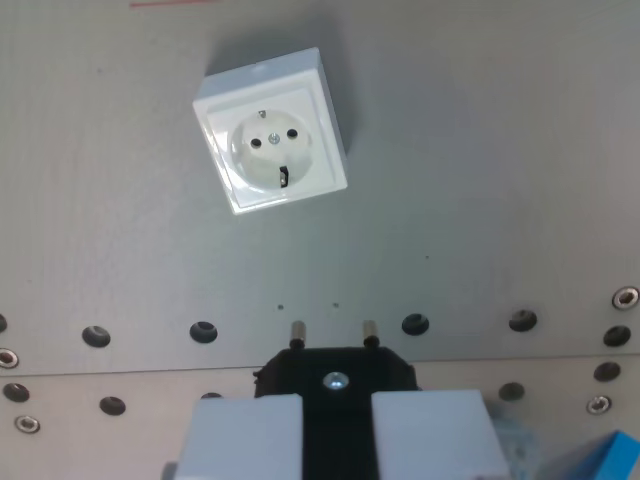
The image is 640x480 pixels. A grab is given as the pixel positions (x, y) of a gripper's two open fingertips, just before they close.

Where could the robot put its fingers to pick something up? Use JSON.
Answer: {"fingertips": [[198, 147], [353, 108]]}

